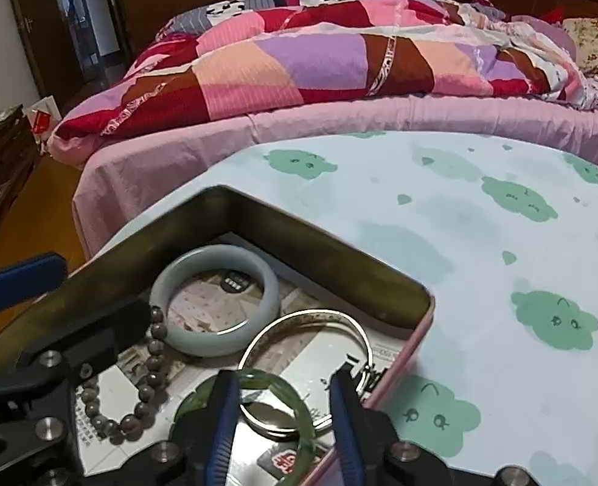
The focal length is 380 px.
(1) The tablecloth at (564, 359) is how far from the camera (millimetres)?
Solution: 167 millimetres
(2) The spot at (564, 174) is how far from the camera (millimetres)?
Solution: 293 millimetres
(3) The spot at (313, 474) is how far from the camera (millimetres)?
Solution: 99 millimetres
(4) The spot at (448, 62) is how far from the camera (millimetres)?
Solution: 862 millimetres
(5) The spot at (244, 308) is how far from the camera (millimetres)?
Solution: 205 millimetres
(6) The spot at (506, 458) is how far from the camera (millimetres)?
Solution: 134 millimetres
